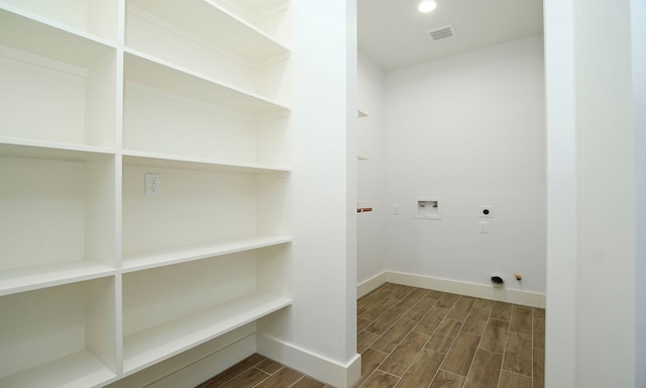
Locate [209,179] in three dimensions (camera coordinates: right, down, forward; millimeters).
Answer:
(-690, -89, 1725)

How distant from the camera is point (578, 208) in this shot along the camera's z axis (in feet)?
3.47

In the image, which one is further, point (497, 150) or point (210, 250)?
point (497, 150)

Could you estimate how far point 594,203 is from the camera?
996 millimetres

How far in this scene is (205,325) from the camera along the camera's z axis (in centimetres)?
147

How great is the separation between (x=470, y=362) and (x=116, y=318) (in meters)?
2.03

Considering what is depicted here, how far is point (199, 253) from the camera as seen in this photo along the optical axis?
1.36 m

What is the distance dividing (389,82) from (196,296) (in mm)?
3226

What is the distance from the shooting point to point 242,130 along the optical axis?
6.31 feet

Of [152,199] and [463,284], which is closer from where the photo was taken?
[152,199]

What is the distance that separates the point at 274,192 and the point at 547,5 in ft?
5.38

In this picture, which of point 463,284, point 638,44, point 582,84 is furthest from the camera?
point 463,284

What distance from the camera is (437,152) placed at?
329 centimetres

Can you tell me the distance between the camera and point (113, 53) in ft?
3.56

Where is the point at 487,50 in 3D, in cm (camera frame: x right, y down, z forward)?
(176, -154, 304)

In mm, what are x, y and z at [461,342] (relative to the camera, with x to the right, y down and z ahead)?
(1041, 1109, 2129)

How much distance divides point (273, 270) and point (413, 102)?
2646 mm

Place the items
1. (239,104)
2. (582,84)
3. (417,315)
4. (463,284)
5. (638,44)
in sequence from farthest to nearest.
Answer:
(463,284) > (417,315) > (239,104) > (582,84) > (638,44)

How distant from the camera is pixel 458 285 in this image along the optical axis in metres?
3.15

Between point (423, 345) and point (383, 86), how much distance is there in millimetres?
2921

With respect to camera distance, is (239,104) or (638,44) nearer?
(638,44)

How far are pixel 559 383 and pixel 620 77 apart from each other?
1098 millimetres

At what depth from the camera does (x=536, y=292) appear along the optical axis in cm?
280
